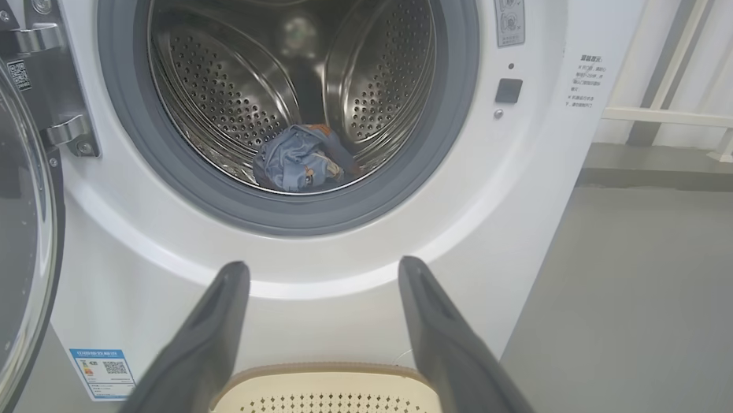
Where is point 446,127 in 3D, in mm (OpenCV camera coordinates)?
(75, -75, 368)

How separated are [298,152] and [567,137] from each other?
0.981ft

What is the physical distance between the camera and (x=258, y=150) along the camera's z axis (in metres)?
0.496

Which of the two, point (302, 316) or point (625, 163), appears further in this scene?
point (625, 163)

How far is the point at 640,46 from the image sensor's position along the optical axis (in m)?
1.227

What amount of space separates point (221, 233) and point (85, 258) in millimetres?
138

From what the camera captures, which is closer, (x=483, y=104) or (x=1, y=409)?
(x=1, y=409)

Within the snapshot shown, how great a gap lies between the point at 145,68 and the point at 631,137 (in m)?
1.563

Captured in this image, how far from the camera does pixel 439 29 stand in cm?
33.2

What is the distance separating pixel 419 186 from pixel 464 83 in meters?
0.109

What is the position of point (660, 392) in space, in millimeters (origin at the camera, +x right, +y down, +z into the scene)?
(453, 288, 611)

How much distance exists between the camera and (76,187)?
0.333m

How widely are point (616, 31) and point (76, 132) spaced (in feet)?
1.537

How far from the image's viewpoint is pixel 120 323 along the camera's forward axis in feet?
1.355

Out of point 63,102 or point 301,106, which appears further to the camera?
point 301,106

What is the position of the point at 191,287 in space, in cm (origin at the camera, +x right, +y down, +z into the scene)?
(-19.0, 8.9, 40.0)

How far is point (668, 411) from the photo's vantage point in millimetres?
583

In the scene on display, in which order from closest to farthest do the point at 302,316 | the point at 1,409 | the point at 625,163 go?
the point at 1,409 → the point at 302,316 → the point at 625,163

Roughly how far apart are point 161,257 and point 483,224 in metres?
0.339

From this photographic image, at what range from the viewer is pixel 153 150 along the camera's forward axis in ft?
1.103

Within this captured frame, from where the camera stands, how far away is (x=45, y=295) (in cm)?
20.2

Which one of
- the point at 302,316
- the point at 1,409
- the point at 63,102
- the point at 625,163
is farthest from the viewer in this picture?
the point at 625,163

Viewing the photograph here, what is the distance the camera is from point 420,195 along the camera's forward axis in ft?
1.331
